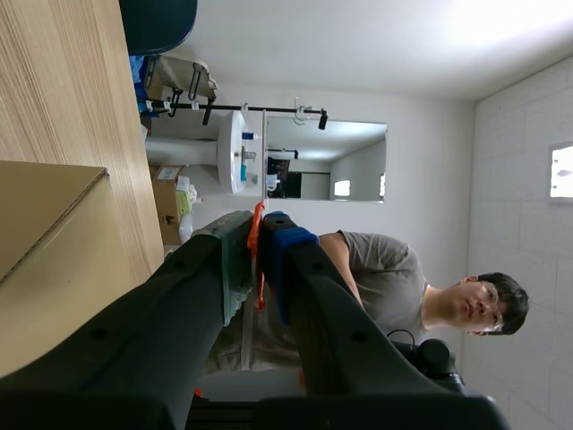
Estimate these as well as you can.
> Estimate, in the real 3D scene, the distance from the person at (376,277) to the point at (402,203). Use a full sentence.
The distance separating the person at (376,277) and the point at (402,203) is roughly 1.71 meters.
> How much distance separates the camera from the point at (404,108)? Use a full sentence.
The distance from the camera to the point at (404,108) is 2.51 meters.
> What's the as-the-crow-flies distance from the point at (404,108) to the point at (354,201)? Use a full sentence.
distance from the point at (404,108) to the point at (354,201) is roughly 0.75 meters
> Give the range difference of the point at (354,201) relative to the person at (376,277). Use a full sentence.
Relative to the person at (376,277), the point at (354,201) is further back by 1.65 meters.
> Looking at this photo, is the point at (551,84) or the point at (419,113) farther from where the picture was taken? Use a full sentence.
Ranking the point at (551,84) and the point at (419,113) by depth, the farther comes out as the point at (419,113).
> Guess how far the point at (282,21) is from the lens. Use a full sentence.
From the viewpoint of this photo, the point at (282,21) is 1.62 meters away.
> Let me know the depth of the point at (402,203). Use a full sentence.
The camera is separated from the point at (402,203) by 2.57 meters.
